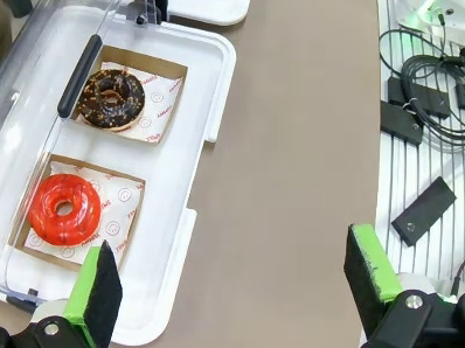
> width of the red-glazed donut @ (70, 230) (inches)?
3.4in
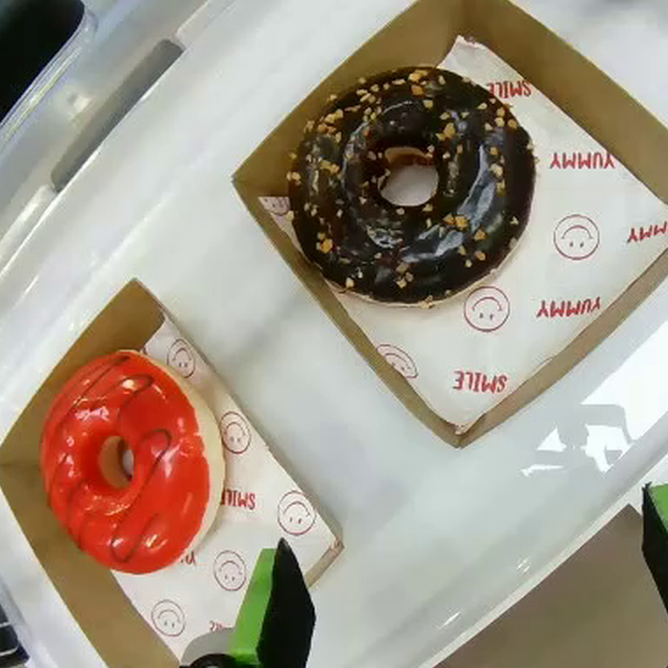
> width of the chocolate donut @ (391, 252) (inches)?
3.6in
